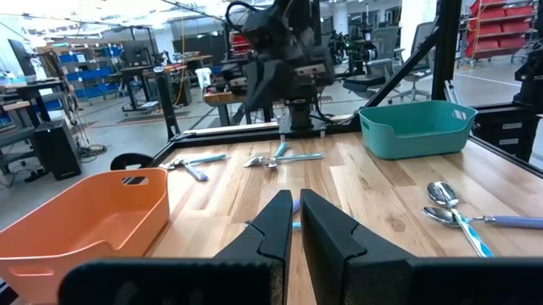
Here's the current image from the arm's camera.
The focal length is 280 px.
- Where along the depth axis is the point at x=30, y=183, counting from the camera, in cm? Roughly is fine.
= 304
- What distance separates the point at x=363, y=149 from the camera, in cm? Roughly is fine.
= 62
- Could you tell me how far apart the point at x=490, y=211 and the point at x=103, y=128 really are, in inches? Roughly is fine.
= 221
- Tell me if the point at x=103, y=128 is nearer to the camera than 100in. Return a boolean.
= false
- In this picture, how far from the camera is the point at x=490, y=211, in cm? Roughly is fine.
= 37
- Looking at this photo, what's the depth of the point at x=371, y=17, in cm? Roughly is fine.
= 430
